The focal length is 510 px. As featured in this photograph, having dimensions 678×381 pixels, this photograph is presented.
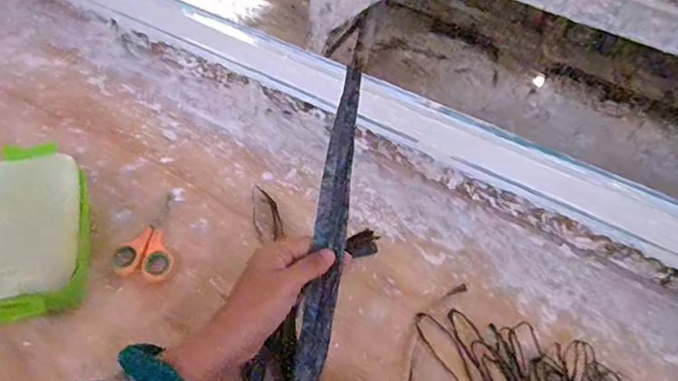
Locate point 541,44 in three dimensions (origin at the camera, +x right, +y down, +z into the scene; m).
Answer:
(0.872, -0.645, 2.394)

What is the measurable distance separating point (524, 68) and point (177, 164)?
2.159 metres

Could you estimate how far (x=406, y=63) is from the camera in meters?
2.669

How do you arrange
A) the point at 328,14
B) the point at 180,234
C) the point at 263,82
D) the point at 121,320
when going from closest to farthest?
the point at 121,320
the point at 180,234
the point at 263,82
the point at 328,14

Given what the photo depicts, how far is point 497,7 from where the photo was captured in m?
2.412

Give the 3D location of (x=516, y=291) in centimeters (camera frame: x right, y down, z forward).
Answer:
(18.5, 10.8, 57.9)

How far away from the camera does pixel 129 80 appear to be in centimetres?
71.5

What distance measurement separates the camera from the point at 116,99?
67.4 centimetres

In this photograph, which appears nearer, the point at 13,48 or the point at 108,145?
the point at 108,145

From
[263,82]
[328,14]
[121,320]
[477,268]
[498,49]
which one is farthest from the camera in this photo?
[498,49]

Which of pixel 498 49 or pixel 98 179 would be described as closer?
pixel 98 179

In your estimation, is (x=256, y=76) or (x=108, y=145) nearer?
(x=108, y=145)

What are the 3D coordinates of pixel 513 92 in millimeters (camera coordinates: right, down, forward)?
(788, -455, 2504)

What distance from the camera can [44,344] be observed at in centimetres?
42.9

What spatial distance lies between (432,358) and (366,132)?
11.25 inches

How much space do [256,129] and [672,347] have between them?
52.2cm

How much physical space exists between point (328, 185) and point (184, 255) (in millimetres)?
189

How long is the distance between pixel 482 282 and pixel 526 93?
2.097 meters

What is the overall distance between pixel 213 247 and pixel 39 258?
171 mm

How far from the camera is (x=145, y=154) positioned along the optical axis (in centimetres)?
62.5

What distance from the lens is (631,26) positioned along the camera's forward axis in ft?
4.141

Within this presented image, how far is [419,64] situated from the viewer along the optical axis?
8.712 ft

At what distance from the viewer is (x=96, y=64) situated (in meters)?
0.741
